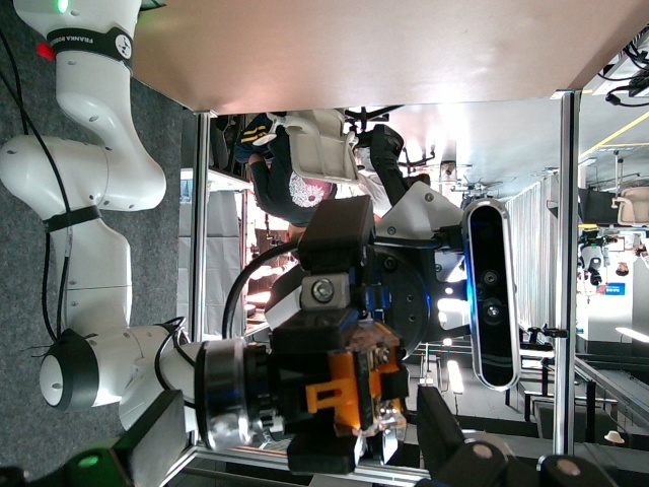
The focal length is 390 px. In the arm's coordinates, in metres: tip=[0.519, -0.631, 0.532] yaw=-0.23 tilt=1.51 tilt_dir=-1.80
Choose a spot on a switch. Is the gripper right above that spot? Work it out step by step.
Switch: pixel (350, 397)
Going straight down, the gripper lands: above the picture
Offset right in the picture: about 0.020 m
Offset up in the picture: about -0.021 m
Picture right, in the arm's axes = (cos(yaw), sin(yaw)) = (cos(-0.23), sin(-0.23)) = (0.974, -0.228)
Picture up, in the arm's axes = (-sin(yaw), cos(yaw)) = (0.228, 0.974)
Move = offset right * picture right + offset up * picture up = 0.020 * (0.974, -0.228) + (-0.021) * (0.228, 0.974) = (0.015, -0.025) m
Goal = tip + move = (0.519, -0.631) + (0.015, -0.025) = (0.534, -0.656) m
Length of the move = sqrt(0.015^2 + (-0.025)^2) = 0.029 m
Lined up (within 0.02 m)? 0.029 >= 0.02, so no
